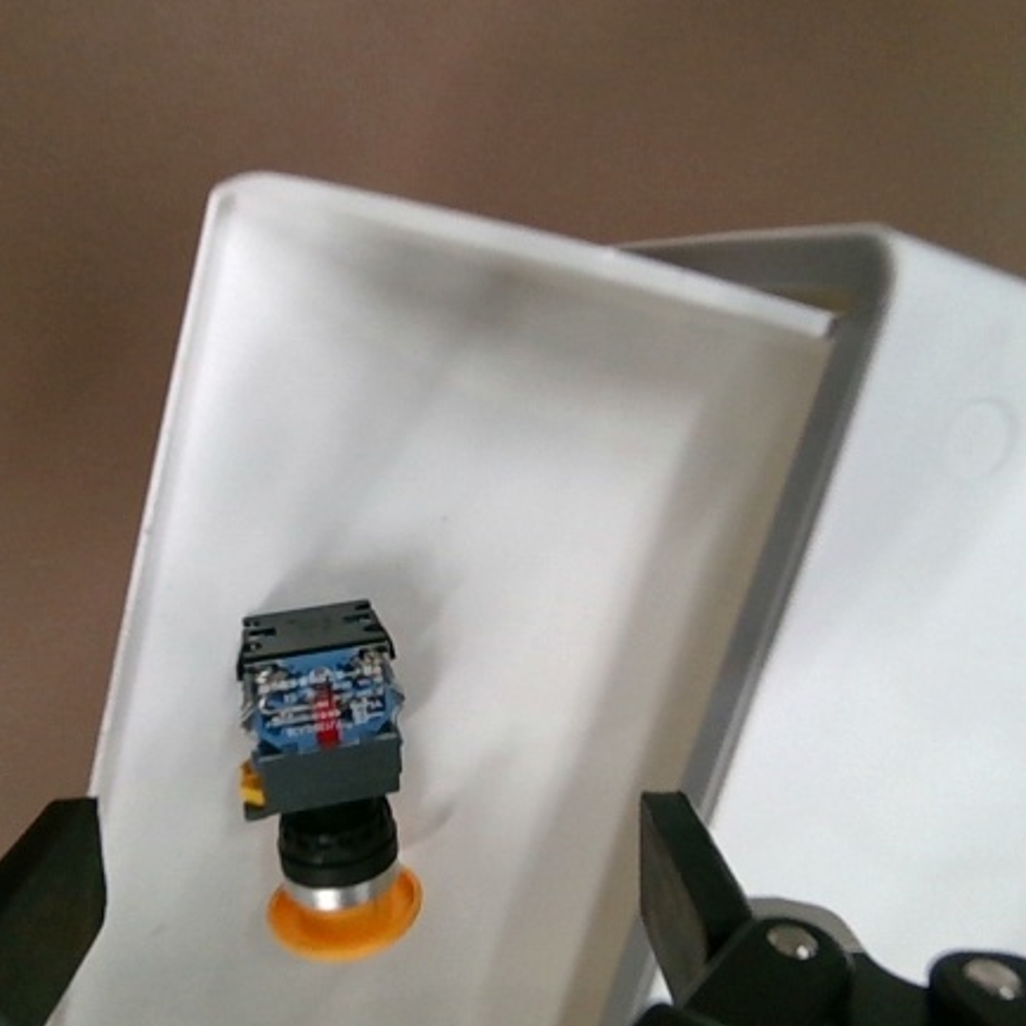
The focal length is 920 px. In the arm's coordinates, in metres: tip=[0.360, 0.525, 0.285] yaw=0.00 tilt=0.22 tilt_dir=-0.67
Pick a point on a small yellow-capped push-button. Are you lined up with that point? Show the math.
Small yellow-capped push-button: pixel (320, 778)
Going straight down, the gripper lands at: (348, 703)
Offset right in the picture ≈ -0.007 m
Offset up in the picture ≈ -0.016 m
Picture right, in the arm's axes = (cos(yaw), sin(yaw)) = (cos(0.00), sin(0.00)) = (1.000, 0.000)
Picture up, in the arm's axes = (-sin(yaw), cos(yaw)) = (0.000, 1.000)
Move = offset right × picture right + offset up × picture up = -0.007 × (1.000, 0.000) + (-0.016) × (0.000, 1.000) = (-0.007, -0.016) m
Goal = tip + move = (0.360, 0.525) + (-0.007, -0.016) = (0.353, 0.509) m
Distance to move = √((-0.007)² + (-0.016)²) = 0.017 m
Lined up (within 0.02 m)? 0.017 < 0.02, so yes
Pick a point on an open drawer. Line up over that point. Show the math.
Open drawer: pixel (473, 476)
Going straight down, the gripper lands at: (348, 703)
Offset right in the picture ≈ 0.035 m
Offset up in the picture ≈ 0.044 m
Picture right, in the arm's axes = (cos(yaw), sin(yaw)) = (cos(0.00), sin(0.00)) = (1.000, 0.000)
Picture up, in the arm's axes = (-sin(yaw), cos(yaw)) = (0.000, 1.000)
Move = offset right × picture right + offset up × picture up = 0.035 × (1.000, 0.000) + 0.044 × (0.000, 1.000) = (0.035, 0.044) m
Goal = tip + move = (0.360, 0.525) + (0.035, 0.044) = (0.395, 0.569) m
Distance to move = √(0.035² + 0.044²) = 0.056 m
Lined up to begin with (within 0.02 m)? 0.056 ≥ 0.02, so no
